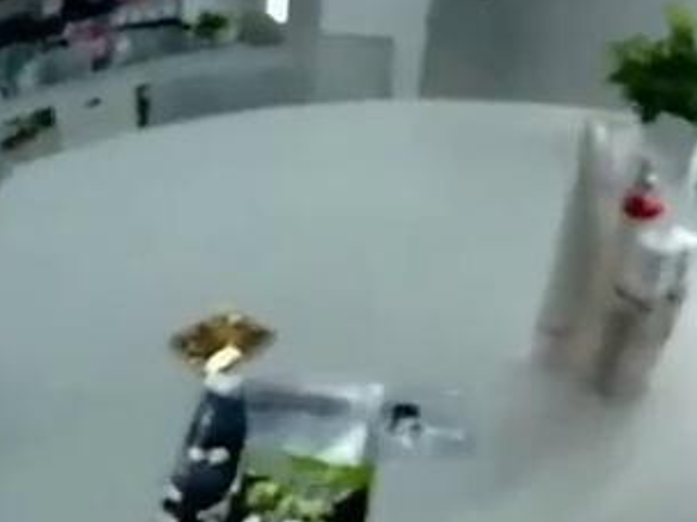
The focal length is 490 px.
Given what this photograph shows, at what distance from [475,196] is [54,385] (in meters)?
0.526

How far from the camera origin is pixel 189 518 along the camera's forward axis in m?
0.222

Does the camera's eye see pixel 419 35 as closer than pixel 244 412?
No

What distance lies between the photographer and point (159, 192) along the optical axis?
0.645 meters

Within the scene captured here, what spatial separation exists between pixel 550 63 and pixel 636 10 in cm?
67.9

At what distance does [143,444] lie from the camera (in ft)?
0.881

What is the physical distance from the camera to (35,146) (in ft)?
10.495

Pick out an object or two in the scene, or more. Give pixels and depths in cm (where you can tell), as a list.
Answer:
- potted plant (684, 81): 79.5 cm
- small clear sachet (422, 421)

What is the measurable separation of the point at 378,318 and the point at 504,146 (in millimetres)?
624

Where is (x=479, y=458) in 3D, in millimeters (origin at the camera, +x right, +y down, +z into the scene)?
(76, 114, 261)

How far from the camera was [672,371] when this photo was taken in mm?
327

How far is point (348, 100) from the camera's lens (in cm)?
204.8

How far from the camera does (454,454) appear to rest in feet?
0.864

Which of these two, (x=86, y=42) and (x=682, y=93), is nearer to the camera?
(x=682, y=93)

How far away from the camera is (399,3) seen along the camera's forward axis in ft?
8.643

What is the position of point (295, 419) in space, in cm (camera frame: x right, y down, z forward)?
(-3.3, 9.5, 28.5)

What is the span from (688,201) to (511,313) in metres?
0.599

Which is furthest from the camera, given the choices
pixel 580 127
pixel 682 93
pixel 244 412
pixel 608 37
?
pixel 608 37
